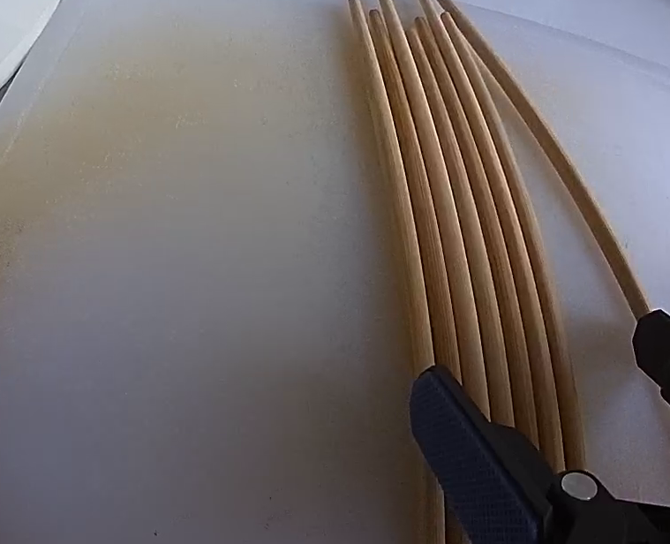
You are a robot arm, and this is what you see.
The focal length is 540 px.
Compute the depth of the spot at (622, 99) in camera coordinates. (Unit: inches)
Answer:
Roughly 8.1 in.
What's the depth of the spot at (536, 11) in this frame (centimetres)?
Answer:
Roughly 23.6 cm.
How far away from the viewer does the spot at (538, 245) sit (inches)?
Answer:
Roughly 6.1 in.
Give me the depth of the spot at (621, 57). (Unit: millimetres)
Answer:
Roughly 223 mm.
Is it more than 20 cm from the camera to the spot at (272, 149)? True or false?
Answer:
False.
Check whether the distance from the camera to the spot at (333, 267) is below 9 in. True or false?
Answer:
True.
